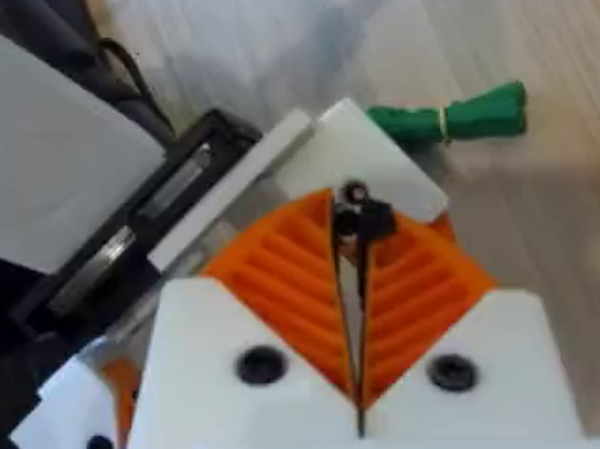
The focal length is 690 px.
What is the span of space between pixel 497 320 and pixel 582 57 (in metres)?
0.27

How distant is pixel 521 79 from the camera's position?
0.38 metres

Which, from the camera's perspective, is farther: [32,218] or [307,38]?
[307,38]

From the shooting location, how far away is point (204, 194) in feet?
0.75

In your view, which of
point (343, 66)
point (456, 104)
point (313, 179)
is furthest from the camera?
point (343, 66)

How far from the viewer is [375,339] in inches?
6.14

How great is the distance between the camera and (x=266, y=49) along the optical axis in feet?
1.36

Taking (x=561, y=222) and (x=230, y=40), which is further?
(x=230, y=40)

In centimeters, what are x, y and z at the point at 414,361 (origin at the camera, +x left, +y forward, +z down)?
(-2.5, 14.7, 2.9)

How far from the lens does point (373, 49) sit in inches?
15.64

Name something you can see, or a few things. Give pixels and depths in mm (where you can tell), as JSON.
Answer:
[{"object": "thin black screw", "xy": [354, 215]}, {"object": "white holder", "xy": [380, 156], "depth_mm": 233}, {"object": "dark green vegetable", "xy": [457, 115], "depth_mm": 365}]

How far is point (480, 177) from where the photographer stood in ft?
1.27

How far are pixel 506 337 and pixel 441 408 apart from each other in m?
0.03

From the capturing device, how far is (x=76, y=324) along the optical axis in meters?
0.25

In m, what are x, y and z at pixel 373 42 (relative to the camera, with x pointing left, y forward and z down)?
(-0.043, 0.397, -0.107)

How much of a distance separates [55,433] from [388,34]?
269mm

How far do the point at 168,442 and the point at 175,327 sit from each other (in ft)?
0.10

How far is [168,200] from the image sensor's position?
23.2cm
